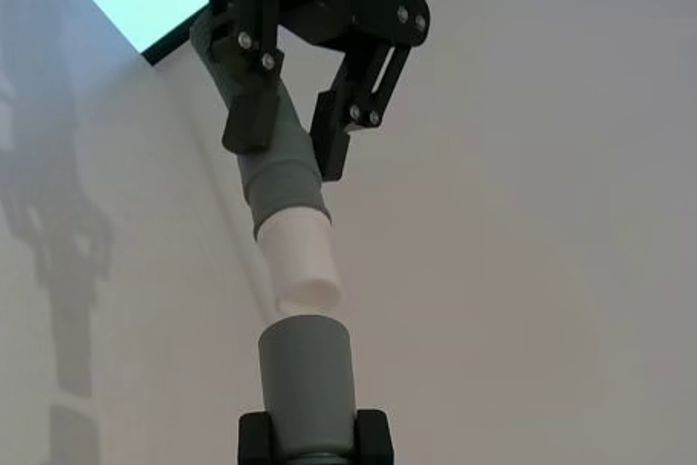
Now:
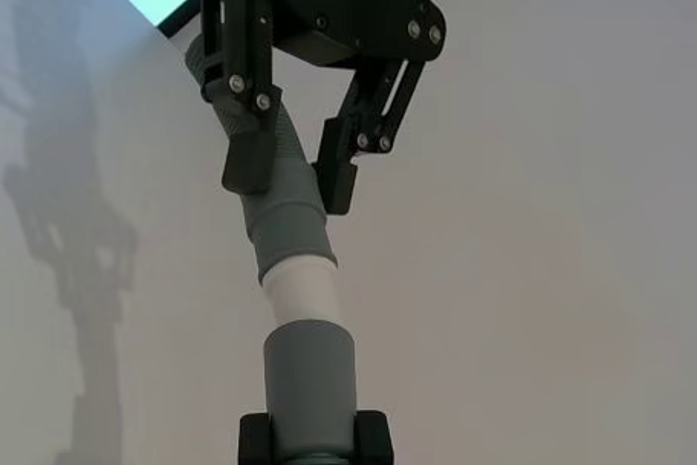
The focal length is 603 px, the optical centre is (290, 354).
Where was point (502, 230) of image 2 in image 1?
[468, 256]
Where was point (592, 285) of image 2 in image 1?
[554, 310]
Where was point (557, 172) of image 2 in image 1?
[520, 204]
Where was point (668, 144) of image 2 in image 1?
[623, 183]
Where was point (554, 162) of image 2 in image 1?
[517, 196]
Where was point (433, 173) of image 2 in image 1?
[403, 202]
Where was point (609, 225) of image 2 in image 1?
[569, 255]
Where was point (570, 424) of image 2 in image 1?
[534, 443]
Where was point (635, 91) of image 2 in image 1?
[591, 134]
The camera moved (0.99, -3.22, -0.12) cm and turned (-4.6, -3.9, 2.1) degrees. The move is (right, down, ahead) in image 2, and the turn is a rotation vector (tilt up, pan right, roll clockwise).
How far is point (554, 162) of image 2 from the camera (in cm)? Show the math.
Match in image 1: (517, 196)
Lens distortion: small
Corrected for the turn = (517, 196) rotated by (4.6, 3.9, -2.1) degrees = (565, 128)
Shift in y = 128 - 162 = -34 px
Pixels from centre = 128 - 354 = -226 px
Depth = (focal length · move down - pixels from centre · move ahead) / shift = (603 · (-3.22) - (-226) · (-0.12)) / (-34) = (-1941.66 - 27.12) / (-34) = -1968.78 / (-34) = 57.9 cm
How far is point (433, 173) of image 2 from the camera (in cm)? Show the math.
Match in image 1: (403, 202)
Lens distortion: small
Corrected for the turn = (403, 202) rotated by (4.6, 3.9, -2.1) degrees = (443, 142)
Shift in y = 142 - 173 = -31 px
Pixels from centre = 142 - 354 = -212 px
Depth = (focal length · move down - pixels from centre · move ahead) / shift = (603 · (-3.22) - (-212) · (-0.12)) / (-31) = (-1941.66 - 25.44) / (-31) = -1967.1 / (-31) = 63.5 cm
